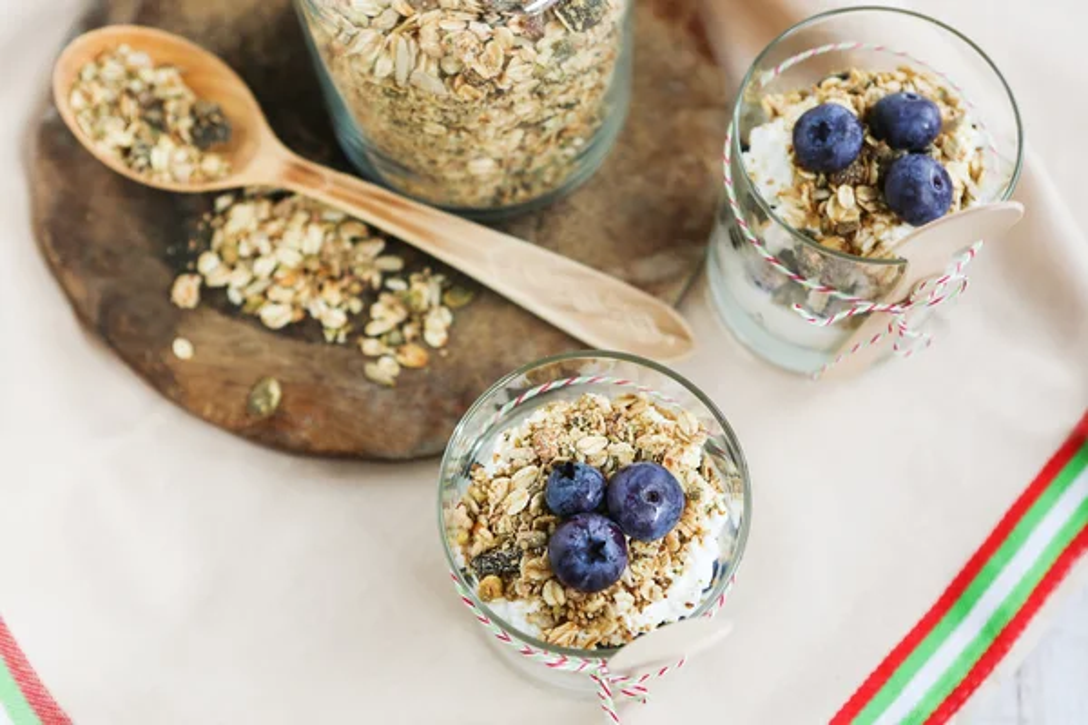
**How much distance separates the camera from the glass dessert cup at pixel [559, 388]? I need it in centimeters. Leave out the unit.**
43.2

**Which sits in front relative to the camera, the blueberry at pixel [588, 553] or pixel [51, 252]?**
blueberry at pixel [588, 553]

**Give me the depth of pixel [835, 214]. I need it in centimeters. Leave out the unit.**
41.8

